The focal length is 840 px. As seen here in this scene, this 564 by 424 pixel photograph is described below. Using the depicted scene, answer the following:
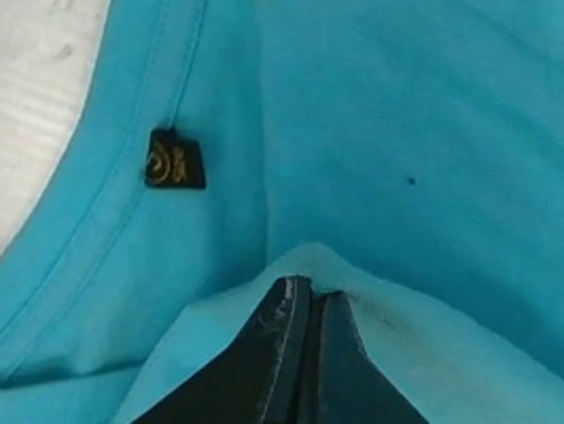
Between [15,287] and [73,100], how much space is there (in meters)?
0.057

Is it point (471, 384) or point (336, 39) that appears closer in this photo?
point (336, 39)

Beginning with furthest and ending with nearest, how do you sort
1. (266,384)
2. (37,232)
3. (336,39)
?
1. (37,232)
2. (336,39)
3. (266,384)

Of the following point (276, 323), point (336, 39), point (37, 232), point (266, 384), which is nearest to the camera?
point (266, 384)

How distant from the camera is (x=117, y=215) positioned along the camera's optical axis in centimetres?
22.8

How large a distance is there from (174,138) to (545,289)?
0.115m

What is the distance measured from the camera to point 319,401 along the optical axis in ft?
0.296

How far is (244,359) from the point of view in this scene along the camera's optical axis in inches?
4.15

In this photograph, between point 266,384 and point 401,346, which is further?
point 401,346

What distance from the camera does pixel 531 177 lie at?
22.5cm

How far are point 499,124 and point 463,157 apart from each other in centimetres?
1.3

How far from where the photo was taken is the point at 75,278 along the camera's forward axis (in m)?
0.236

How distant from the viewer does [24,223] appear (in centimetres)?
23.0

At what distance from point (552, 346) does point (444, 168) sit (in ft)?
0.229

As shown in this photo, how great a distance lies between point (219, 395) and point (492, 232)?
0.508 ft

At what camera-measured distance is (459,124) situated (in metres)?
0.218

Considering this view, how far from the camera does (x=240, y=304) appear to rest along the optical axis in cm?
23.0

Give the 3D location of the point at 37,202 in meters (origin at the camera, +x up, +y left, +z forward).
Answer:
(0.003, 0.065, 0.226)

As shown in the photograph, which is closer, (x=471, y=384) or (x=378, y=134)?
(x=378, y=134)

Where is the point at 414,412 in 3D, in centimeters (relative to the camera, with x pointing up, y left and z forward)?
(-2.1, -1.4, 8.8)

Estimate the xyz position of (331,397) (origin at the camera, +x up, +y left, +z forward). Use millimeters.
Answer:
(-20, -6, 92)

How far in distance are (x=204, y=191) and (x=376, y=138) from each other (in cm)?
4.8

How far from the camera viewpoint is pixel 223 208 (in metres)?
0.228
